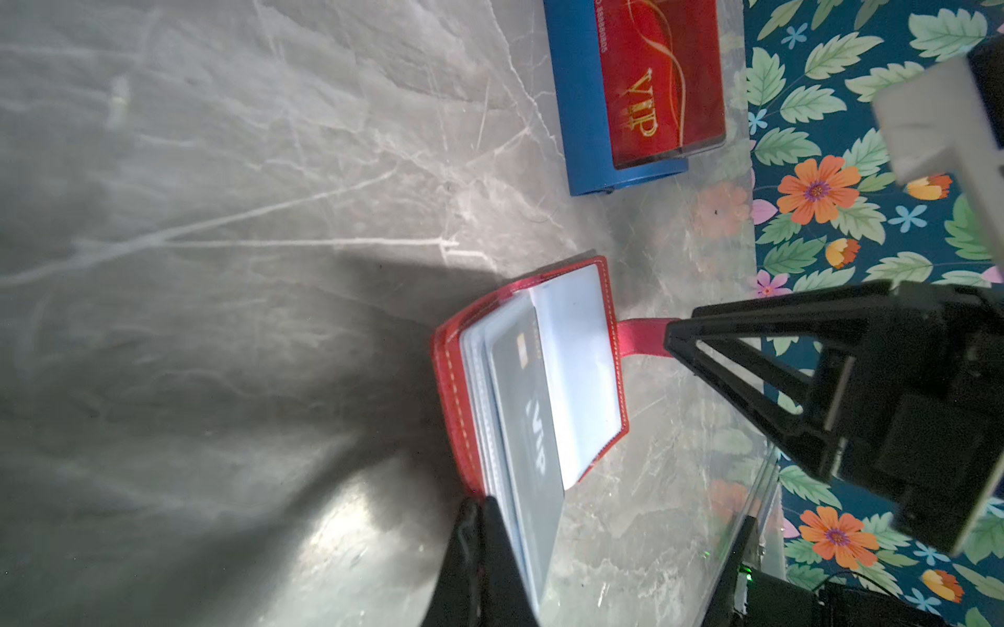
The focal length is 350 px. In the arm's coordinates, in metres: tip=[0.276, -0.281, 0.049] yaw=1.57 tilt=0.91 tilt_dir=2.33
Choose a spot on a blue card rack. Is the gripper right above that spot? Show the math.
Blue card rack: pixel (582, 98)
Going straight down, the gripper lands at: (416, 478)
Gap right in the picture ≈ 0.080 m
Gap up in the picture ≈ 0.160 m
Picture right, in the arm's axes = (cos(yaw), sin(yaw)) = (cos(1.57), sin(1.57)) = (0.001, 1.000)
Picture up, in the arm's axes = (-sin(yaw), cos(yaw)) = (-1.000, 0.001)
Move = gap right × picture right + gap up × picture up = 0.080 × (0.001, 1.000) + 0.160 × (-1.000, 0.001) = (-0.160, 0.080) m
Goal = tip + move = (0.276, -0.281) + (-0.160, 0.080) = (0.116, -0.201) m
Length of the move = √((-0.160)² + 0.080²) = 0.179 m
Lined up (within 0.02 m)? 0.179 ≥ 0.02, so no
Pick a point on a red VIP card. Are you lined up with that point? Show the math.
Red VIP card: pixel (662, 81)
Going straight down, the gripper lands at: (416, 478)
Gap right in the picture ≈ 0.103 m
Gap up in the picture ≈ 0.164 m
Picture right, in the arm's axes = (cos(yaw), sin(yaw)) = (cos(1.57), sin(1.57)) = (0.001, 1.000)
Picture up, in the arm's axes = (-sin(yaw), cos(yaw)) = (-1.000, 0.001)
Move = gap right × picture right + gap up × picture up = 0.103 × (0.001, 1.000) + 0.164 × (-1.000, 0.001) = (-0.164, 0.103) m
Goal = tip + move = (0.276, -0.281) + (-0.164, 0.103) = (0.112, -0.178) m
Length of the move = √((-0.164)² + 0.103²) = 0.194 m
Lined up (within 0.02 m)? 0.194 ≥ 0.02, so no
